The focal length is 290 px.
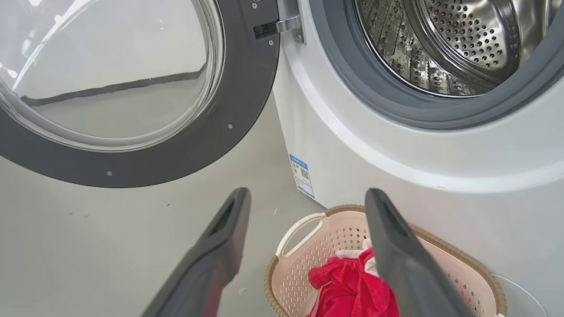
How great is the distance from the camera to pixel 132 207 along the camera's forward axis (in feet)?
2.807

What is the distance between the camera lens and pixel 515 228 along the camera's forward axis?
302 millimetres

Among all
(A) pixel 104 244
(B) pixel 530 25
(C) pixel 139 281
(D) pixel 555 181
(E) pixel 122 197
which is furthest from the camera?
(E) pixel 122 197

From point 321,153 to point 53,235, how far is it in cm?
79.1

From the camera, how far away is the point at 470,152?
32.1cm

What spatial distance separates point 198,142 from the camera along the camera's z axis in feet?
1.594

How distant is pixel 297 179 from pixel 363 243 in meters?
0.250

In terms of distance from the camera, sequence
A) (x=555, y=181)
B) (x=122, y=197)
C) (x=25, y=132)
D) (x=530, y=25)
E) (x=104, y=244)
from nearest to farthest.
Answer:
(x=555, y=181) < (x=25, y=132) < (x=530, y=25) < (x=104, y=244) < (x=122, y=197)

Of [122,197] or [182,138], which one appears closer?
[182,138]

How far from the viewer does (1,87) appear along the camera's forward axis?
0.347 metres

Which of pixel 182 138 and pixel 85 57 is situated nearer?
pixel 85 57

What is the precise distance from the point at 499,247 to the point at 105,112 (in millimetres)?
524

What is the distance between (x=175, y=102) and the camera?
429 millimetres

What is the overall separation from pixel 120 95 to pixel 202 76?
11.0 cm

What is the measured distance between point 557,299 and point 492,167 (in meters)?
0.166

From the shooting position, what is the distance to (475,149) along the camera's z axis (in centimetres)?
31.3

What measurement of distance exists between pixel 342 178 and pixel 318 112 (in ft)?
0.440

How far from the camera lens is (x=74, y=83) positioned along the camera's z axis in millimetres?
366

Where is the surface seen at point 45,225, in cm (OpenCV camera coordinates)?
(-69.0, 19.6, 86.6)

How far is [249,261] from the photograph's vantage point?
0.615 metres

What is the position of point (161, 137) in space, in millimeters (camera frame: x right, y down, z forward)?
(-156, -27, 381)

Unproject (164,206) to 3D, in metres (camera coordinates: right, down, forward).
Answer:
(-0.326, 0.133, 0.826)

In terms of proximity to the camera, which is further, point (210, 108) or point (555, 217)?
point (210, 108)
